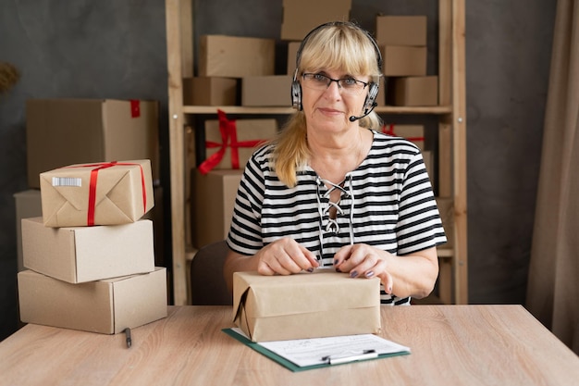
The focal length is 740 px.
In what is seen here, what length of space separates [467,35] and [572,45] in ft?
1.91

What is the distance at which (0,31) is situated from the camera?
340 centimetres

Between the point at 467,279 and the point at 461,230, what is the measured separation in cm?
46

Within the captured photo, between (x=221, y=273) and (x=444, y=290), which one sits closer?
(x=221, y=273)

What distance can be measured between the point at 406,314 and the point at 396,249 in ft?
1.04

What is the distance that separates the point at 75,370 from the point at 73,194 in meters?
0.38

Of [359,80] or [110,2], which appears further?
[110,2]

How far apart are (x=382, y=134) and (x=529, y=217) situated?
5.65 ft

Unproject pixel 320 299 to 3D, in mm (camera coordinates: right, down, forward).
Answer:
(59, 204, 1423)

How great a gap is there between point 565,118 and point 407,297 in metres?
1.47

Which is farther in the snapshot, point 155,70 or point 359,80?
point 155,70

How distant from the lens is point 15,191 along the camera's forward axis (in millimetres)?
3461

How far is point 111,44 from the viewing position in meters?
3.42

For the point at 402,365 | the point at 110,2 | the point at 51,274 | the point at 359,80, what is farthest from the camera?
the point at 110,2

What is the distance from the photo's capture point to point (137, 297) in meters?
1.58

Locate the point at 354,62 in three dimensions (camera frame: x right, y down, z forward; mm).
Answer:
(163, -327, 1857)

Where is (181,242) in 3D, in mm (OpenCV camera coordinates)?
(-444, 202, 3059)

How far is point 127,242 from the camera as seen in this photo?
157 cm

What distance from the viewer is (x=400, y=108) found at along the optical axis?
3.06 meters

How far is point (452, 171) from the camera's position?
10.4 feet

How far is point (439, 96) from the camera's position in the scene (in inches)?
126

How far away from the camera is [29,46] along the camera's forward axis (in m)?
3.41

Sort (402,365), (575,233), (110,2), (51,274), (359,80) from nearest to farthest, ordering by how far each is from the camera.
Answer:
1. (402,365)
2. (51,274)
3. (359,80)
4. (575,233)
5. (110,2)
